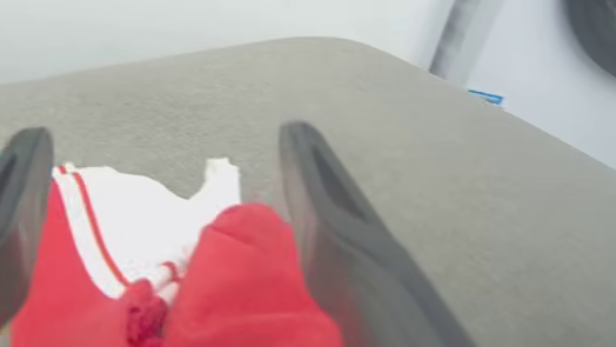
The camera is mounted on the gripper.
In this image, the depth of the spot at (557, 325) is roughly 13.9 inches.
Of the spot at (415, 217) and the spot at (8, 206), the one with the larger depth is the spot at (415, 217).
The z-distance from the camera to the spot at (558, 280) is 15.2 inches.
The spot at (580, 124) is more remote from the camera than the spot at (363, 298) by 49.7 inches.
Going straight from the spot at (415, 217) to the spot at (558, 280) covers 3.5 inches.
